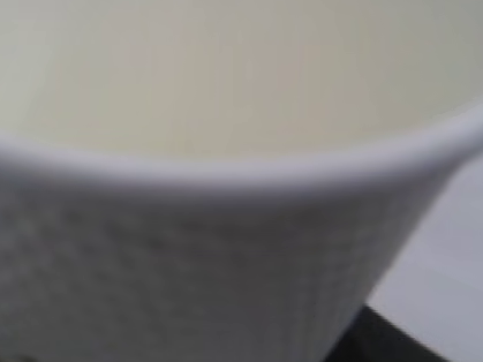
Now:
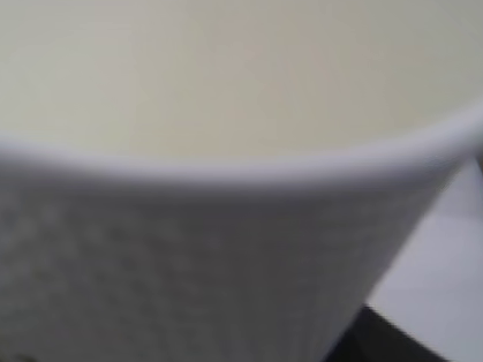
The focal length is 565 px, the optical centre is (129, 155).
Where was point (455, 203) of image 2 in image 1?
out of view
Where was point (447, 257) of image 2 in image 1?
out of view
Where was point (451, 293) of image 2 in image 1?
out of view
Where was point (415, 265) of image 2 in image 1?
out of view
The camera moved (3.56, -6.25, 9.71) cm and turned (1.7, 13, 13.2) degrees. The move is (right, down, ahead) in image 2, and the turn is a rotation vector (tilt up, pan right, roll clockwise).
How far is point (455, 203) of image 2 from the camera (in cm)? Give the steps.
Same point in image 1: out of view, so can't triangulate
Estimated depth ≈ 32.9 cm
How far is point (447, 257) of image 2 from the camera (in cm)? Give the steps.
Same point in image 1: out of view, so can't triangulate
Estimated depth ≈ 29.4 cm
